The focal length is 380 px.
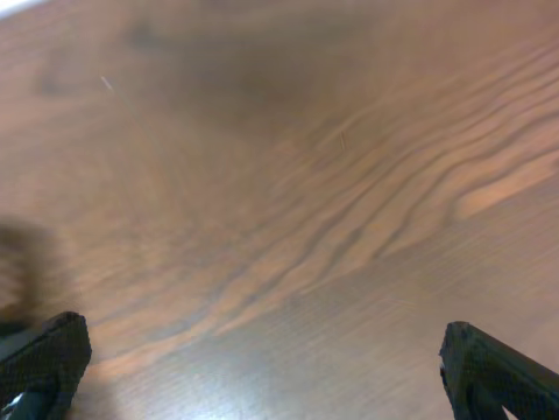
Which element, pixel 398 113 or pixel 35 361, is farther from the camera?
pixel 398 113

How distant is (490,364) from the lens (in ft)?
0.258

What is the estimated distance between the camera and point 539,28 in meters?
0.358

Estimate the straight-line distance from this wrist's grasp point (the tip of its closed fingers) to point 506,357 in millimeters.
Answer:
53

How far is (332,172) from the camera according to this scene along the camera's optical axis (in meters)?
0.328

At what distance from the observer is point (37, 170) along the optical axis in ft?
1.035

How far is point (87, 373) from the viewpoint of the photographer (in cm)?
29.3

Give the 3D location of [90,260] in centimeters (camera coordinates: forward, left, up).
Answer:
(30.6, 15.8, -4.2)

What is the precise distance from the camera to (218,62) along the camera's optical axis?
1.111ft

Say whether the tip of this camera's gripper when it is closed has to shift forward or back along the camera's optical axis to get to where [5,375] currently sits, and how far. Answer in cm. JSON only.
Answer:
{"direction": "back", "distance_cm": 2.9}

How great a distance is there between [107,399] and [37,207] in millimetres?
169

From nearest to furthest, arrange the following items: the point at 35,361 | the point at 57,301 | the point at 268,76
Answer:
the point at 35,361, the point at 57,301, the point at 268,76

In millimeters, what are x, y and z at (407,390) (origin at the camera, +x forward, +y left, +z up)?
(303, -101, -143)

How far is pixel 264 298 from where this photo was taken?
1.013ft

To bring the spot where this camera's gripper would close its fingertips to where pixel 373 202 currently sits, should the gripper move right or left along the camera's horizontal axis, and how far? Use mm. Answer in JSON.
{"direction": "right", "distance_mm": 84}

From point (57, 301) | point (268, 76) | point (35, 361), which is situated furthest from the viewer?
point (268, 76)

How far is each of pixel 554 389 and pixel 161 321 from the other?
0.282 m

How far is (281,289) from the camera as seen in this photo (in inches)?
12.22

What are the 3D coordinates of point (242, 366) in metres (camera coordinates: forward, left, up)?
(0.300, 0.029, -0.125)

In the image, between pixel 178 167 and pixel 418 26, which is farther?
pixel 418 26

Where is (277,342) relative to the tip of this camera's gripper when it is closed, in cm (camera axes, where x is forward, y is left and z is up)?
(20.9, -0.3, -7.2)

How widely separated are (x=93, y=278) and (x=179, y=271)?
72 mm

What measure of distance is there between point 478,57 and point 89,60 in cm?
35.5

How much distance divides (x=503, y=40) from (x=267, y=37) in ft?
0.716

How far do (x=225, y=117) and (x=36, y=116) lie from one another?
16.8 cm

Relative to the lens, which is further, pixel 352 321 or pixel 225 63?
pixel 225 63

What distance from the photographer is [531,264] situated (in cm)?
32.4
